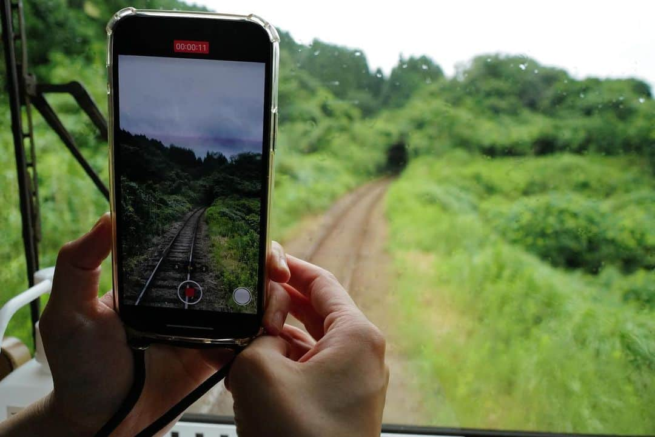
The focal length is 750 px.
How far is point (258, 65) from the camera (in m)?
0.34
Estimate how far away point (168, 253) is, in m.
0.35
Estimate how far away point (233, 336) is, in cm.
34.7
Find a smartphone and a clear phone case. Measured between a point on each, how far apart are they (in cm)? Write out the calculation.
Smartphone: at (190, 173), depth ≈ 34.1 cm
Clear phone case: at (271, 138), depth ≈ 33.7 cm
Offset in the image plane ≈ 4.0 cm
Depth offset = 34.1 − 33.7 = 0.4 cm
Distance = √(offset in the image plane² + depth offset²) = √(4.0² + 0.4²) = 4.0 cm
